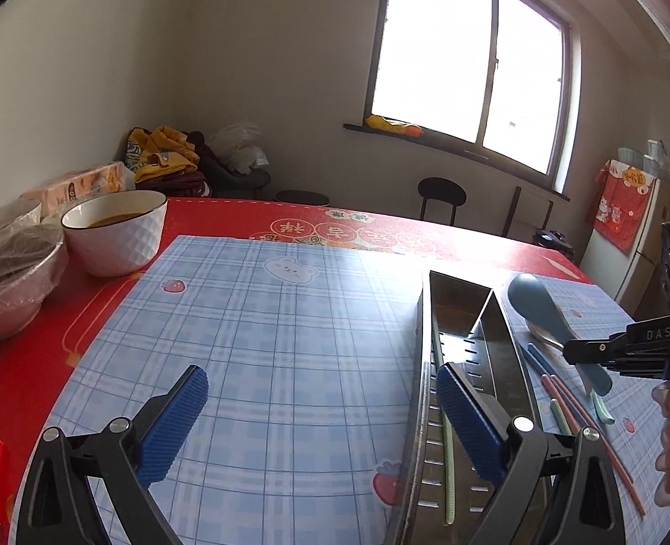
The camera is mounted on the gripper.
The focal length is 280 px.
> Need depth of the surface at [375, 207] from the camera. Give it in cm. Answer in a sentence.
The estimated depth of the surface at [375, 207] from the camera is 134.2cm.
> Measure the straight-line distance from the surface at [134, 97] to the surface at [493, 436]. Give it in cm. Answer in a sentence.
As the crow flies, the surface at [134, 97] to the surface at [493, 436] is 112.2cm.
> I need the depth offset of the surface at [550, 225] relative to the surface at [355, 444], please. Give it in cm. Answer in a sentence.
Relative to the camera, the surface at [550, 225] is deeper than the surface at [355, 444] by 132.3cm.
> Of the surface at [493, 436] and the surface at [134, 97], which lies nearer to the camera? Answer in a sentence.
Looking at the surface at [493, 436] and the surface at [134, 97], what sits nearer the lens is the surface at [493, 436].
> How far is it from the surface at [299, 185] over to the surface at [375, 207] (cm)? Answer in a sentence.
The Euclidean distance from the surface at [299, 185] to the surface at [375, 207] measures 37.9cm.
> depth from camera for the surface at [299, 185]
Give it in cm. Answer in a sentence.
The distance between the lens and the surface at [299, 185] is 124.9cm.
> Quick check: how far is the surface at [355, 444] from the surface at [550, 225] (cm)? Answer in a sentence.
The distance separating the surface at [355, 444] and the surface at [550, 225] is roughly 200.3cm.
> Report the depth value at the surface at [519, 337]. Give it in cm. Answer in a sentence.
The range from the camera to the surface at [519, 337] is 28.4cm.
